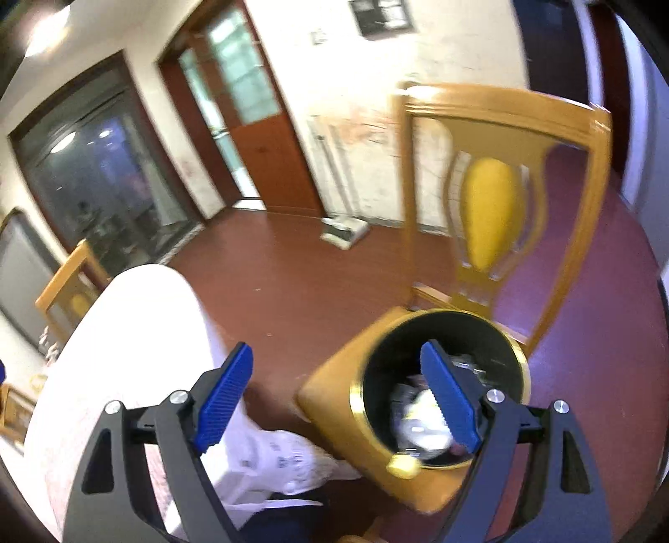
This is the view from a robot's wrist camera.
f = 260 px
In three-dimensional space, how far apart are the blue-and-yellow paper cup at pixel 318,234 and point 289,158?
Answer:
Not in view.
4 feet: is point 144,172 farther than that from the camera? True or false?
Answer:
True.
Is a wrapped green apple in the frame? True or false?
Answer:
False.
I need the actual distance from point 214,252 to point 258,80, not the on-screen one.
Answer:
Approx. 5.1 feet.
How far is the wooden chair at pixel 335,389 away from point 363,320?
Answer:
Approx. 2.2 feet.
